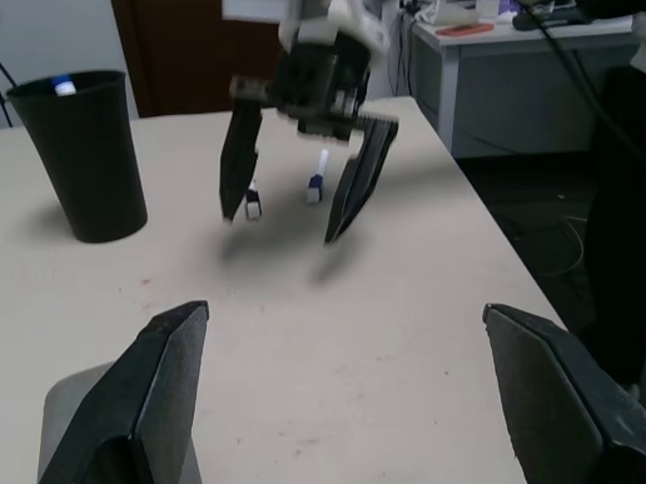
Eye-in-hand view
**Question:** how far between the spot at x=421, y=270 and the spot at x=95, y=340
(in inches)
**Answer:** About 7.9 in

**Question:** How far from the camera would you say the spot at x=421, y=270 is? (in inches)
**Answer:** About 12.4 in

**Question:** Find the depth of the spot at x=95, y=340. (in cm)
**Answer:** About 27.4 cm

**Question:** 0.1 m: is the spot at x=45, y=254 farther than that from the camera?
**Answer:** Yes

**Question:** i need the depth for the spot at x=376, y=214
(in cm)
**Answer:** About 38.6 cm

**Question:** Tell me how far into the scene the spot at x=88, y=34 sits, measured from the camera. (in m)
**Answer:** About 2.013 m

